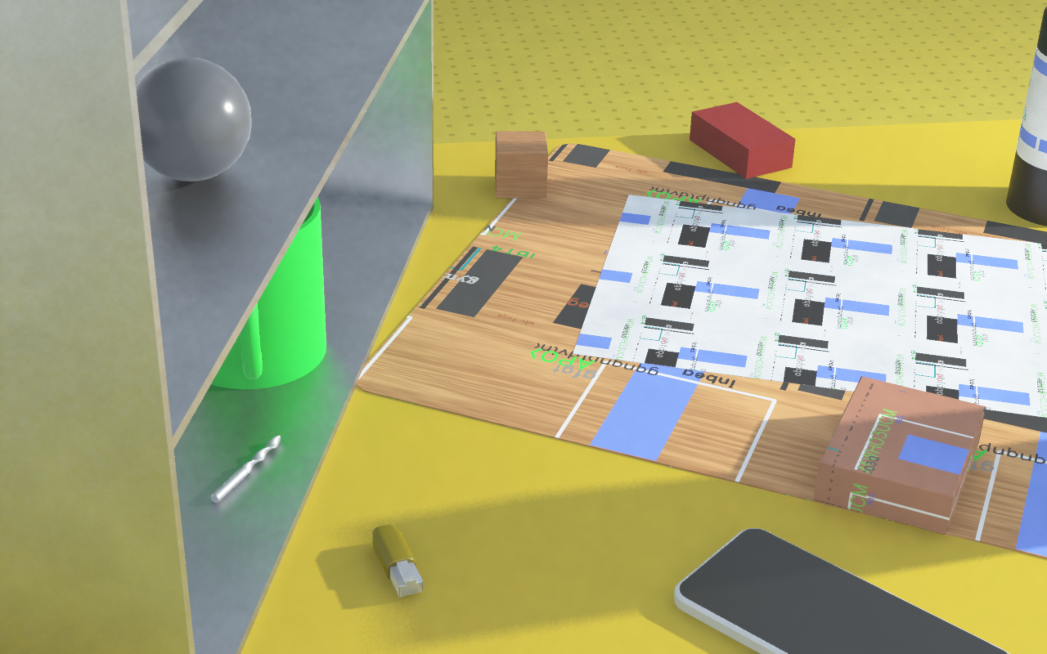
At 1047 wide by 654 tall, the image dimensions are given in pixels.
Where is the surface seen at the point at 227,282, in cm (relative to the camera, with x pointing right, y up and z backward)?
(-12.8, 1.9, -71.7)

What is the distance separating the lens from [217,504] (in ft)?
2.716

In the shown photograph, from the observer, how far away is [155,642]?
2.184 ft

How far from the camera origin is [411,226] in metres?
1.083

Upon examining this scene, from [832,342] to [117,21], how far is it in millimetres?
563

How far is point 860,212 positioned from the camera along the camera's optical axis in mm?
1127

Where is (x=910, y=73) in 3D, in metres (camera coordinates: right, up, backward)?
(0.773, 0.507, -3.304)

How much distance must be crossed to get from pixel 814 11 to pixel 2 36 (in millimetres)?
3210

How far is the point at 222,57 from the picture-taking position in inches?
36.65

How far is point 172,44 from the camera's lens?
0.945 meters

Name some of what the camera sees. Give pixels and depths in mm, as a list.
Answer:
- block (742,140): 1167 mm
- ball (192,118): 761 mm

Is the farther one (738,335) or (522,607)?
(738,335)

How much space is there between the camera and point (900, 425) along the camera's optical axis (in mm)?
867

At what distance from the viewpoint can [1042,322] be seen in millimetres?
1008

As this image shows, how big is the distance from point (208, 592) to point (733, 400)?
1.043ft

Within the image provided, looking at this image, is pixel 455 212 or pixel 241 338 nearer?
pixel 241 338

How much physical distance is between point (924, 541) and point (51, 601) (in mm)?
422
